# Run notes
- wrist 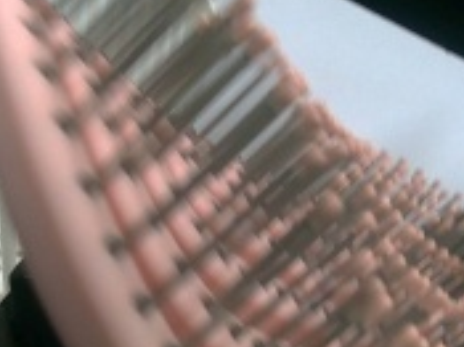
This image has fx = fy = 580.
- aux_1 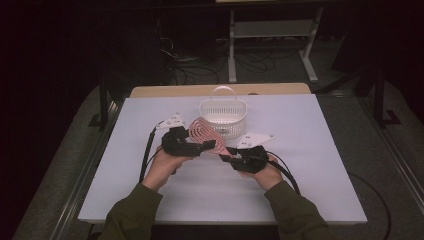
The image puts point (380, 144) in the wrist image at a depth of 36 cm.
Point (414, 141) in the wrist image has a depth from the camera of 37 cm.
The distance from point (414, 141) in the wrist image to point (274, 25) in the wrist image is 15 cm.
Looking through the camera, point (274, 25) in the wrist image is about 45 cm away.
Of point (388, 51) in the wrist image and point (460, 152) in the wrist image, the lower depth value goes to point (460, 152) in the wrist image.
